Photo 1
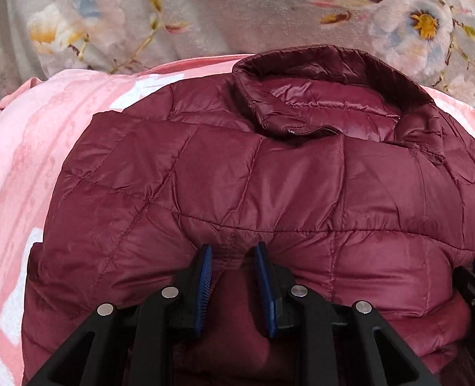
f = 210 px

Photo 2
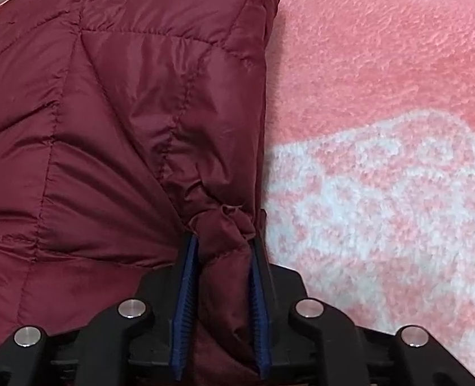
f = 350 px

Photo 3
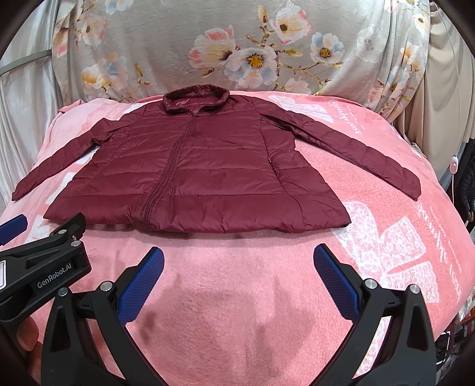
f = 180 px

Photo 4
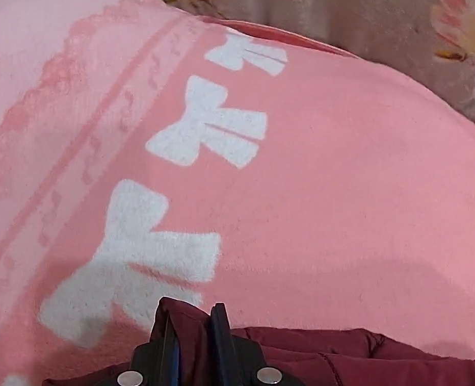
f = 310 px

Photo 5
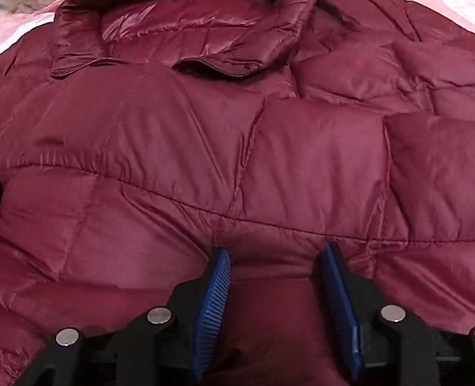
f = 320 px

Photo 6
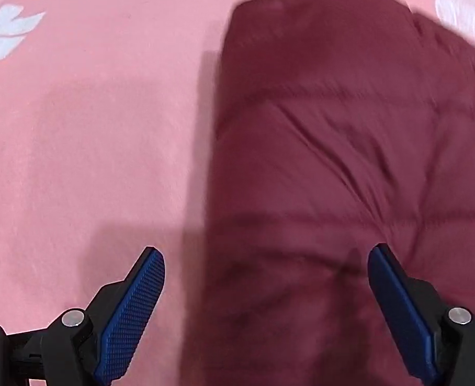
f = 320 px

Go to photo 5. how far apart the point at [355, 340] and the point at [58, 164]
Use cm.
~14.4 centimeters

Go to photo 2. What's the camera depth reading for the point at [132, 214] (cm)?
I'd say 12.1 centimeters.

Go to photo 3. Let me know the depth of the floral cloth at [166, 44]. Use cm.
About 47.0 centimeters from the camera.

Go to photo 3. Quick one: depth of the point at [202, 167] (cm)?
It's about 35.1 centimeters away.

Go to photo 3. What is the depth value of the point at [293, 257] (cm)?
Maybe 25.3 centimeters.

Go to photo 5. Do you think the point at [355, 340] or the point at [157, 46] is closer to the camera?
The point at [355, 340] is the nearer one.

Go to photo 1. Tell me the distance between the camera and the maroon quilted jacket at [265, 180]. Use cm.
13.4 centimeters, roughly.

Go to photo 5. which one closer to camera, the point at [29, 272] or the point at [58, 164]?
The point at [29, 272].

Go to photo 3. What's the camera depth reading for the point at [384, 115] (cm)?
Around 65.2 centimeters.

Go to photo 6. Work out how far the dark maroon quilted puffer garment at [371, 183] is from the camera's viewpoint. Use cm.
Estimated at 14.4 centimeters.

